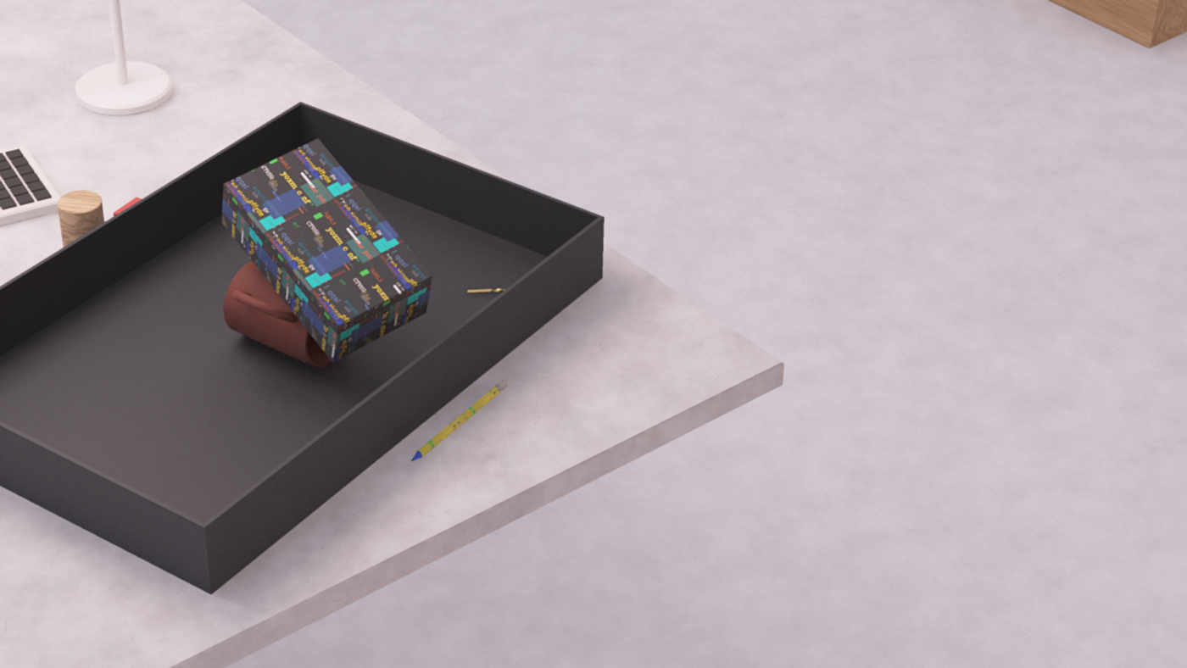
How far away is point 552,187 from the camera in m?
3.745

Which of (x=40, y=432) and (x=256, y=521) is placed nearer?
(x=256, y=521)

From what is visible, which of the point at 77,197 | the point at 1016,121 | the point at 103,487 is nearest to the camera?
the point at 103,487

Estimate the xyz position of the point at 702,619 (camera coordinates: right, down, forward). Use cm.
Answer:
(13.8, 36.1, 290.3)

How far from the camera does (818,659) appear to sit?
2.848 metres

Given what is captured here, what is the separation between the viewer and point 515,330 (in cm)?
224.9

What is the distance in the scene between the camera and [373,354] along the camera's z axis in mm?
2244

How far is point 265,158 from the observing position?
2.479m

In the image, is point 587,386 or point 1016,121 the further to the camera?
point 1016,121

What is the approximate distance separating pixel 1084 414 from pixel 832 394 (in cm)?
36.0

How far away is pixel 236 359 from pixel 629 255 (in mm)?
1419

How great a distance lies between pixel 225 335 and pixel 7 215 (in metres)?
0.323

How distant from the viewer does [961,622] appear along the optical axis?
9.541 ft

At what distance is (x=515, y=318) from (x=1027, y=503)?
111.6cm

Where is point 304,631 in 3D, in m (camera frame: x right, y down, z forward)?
(-0.361, 0.372, 2.869)

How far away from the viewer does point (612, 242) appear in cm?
361.6

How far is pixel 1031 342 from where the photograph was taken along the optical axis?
3.417 metres

